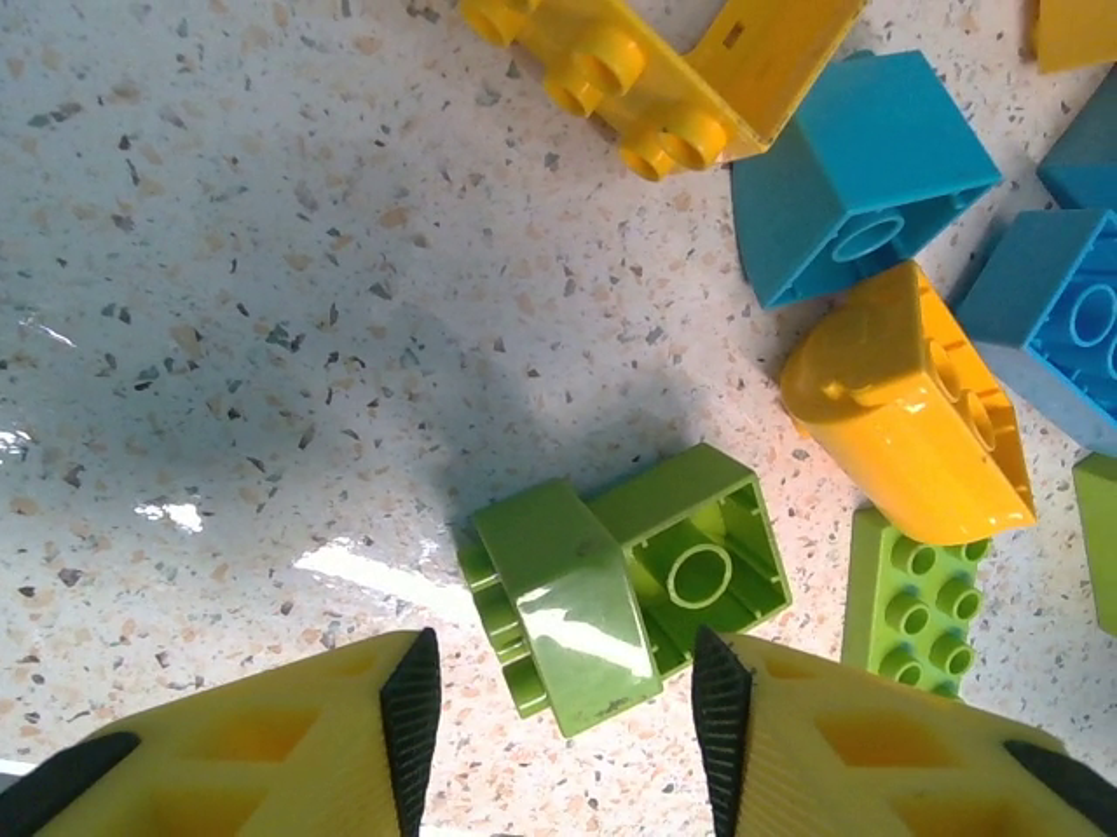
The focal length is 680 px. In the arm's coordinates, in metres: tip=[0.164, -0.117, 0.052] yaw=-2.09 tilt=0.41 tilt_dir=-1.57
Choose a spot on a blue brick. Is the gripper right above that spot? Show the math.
Blue brick: pixel (866, 175)
Going straight down, the gripper lands at: (538, 617)
Error right in the image ≈ 0.055 m
Error up in the image ≈ 0.066 m
Image right, in the arm's axes = (cos(yaw), sin(yaw)) = (cos(-2.09), sin(-2.09)) = (-0.496, -0.868)
Image up, in the arm's axes = (-sin(yaw), cos(yaw)) = (0.868, -0.496)
Move = error right × image right + error up × image up = 0.055 × (-0.496, -0.868) + 0.066 × (0.868, -0.496) = (0.030, -0.080) m
New position = tip + move = (0.164, -0.117) + (0.030, -0.080) = (0.194, -0.197) m
Length of the move = √(0.030² + (-0.080)²) = 0.085 m
Lined up (within 0.02 m)? 0.085 ≥ 0.02, so no
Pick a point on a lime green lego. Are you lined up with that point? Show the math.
Lime green lego: pixel (620, 592)
Going straight down, the gripper lands at: (538, 617)
Error right in the image ≈ 0.014 m
Error up in the image ≈ 0.002 m
Image right, in the arm's axes = (cos(yaw), sin(yaw)) = (cos(-2.09), sin(-2.09)) = (-0.496, -0.868)
Image up, in the arm's axes = (-sin(yaw), cos(yaw)) = (0.868, -0.496)
Move = error right × image right + error up × image up = 0.014 × (-0.496, -0.868) + 0.002 × (0.868, -0.496) = (-0.005, -0.013) m
New position = tip + move = (0.164, -0.117) + (-0.005, -0.013) = (0.159, -0.130) m
Length of the move = √((-0.005)² + (-0.013)²) = 0.014 m
Lined up (within 0.02 m)? 0.014 < 0.02, so yes
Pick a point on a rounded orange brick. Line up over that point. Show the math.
Rounded orange brick: pixel (906, 412)
Going straight down, the gripper lands at: (538, 617)
Error right in the image ≈ 0.066 m
Error up in the image ≈ 0.027 m
Image right, in the arm's axes = (cos(yaw), sin(yaw)) = (cos(-2.09), sin(-2.09)) = (-0.496, -0.868)
Image up, in the arm's axes = (-sin(yaw), cos(yaw)) = (0.868, -0.496)
Move = error right × image right + error up × image up = 0.066 × (-0.496, -0.868) + 0.027 × (0.868, -0.496) = (-0.009, -0.071) m
New position = tip + move = (0.164, -0.117) + (-0.009, -0.071) = (0.155, -0.188) m
Length of the move = √((-0.009)² + (-0.071)²) = 0.072 m
Lined up before moving (within 0.02 m)? 0.072 ≥ 0.02, so no
